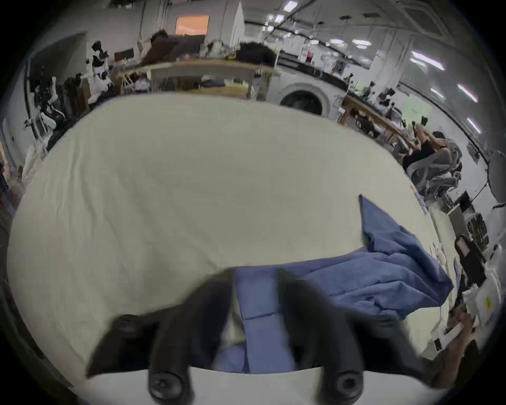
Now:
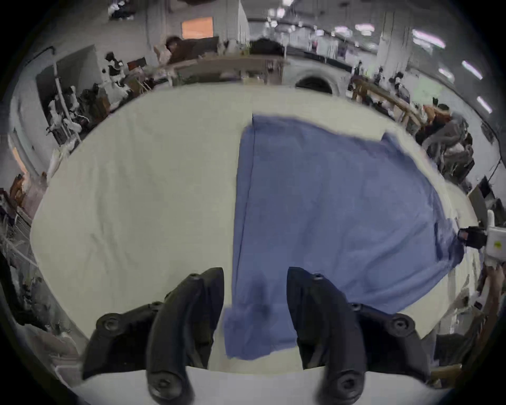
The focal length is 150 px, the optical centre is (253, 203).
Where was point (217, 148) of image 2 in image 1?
[154, 256]
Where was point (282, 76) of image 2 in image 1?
[269, 86]
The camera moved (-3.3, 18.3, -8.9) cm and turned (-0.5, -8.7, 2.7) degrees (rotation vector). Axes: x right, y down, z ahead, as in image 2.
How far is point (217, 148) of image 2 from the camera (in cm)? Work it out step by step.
Match in image 1: (154, 256)
Lens distortion: too large to triangulate
Estimated depth ≈ 27.6 cm
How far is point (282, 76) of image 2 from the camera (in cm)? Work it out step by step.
Match in image 1: (269, 86)
Lens distortion: too large to triangulate
Estimated depth ≈ 87.3 cm
